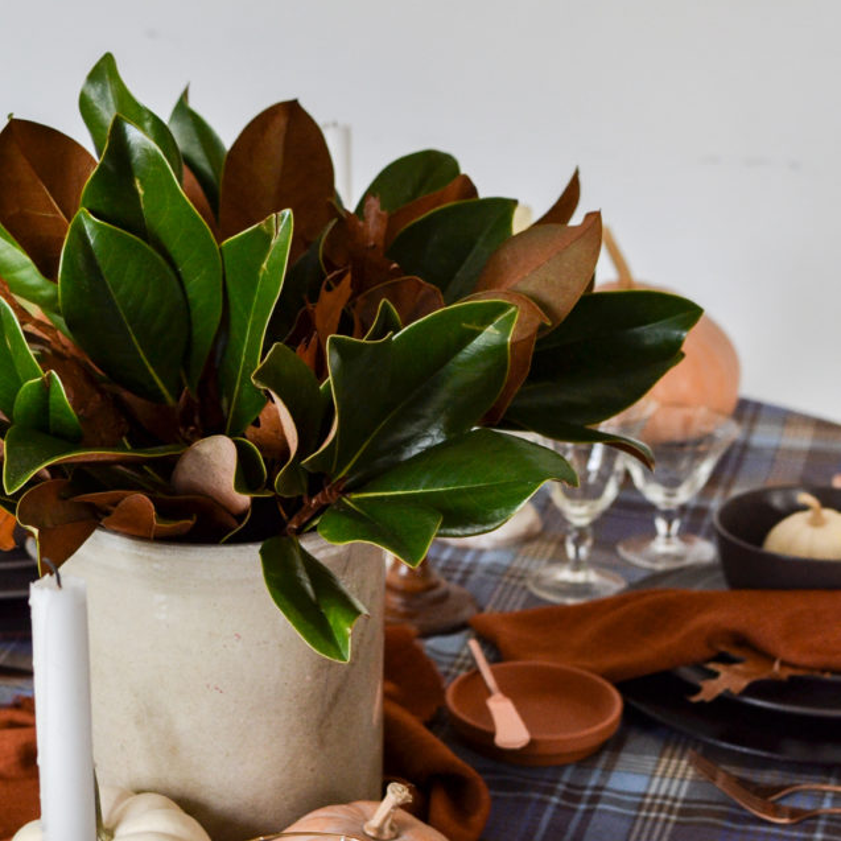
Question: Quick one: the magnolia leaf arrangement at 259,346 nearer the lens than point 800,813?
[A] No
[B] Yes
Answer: B

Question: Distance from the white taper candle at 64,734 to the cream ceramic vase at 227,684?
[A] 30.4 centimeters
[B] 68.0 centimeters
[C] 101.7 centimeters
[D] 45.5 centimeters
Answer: A

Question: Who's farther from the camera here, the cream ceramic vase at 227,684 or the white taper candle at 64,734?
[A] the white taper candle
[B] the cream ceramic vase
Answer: B

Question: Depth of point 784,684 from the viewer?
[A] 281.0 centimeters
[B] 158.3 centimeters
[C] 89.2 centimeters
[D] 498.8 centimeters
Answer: B

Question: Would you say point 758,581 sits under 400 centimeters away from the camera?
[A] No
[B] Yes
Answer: B

